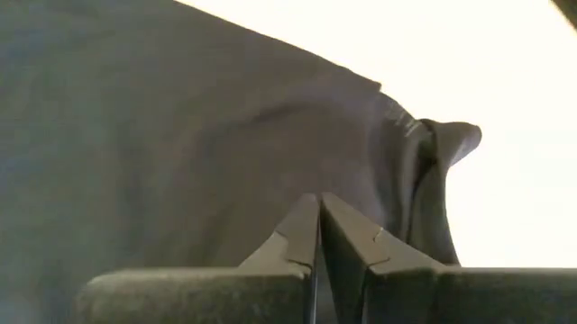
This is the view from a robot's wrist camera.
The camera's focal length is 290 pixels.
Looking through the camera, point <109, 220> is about 0.158 meters away.
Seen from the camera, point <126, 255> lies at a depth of 0.156 meters.
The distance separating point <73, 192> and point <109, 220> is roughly 0.026 meters.
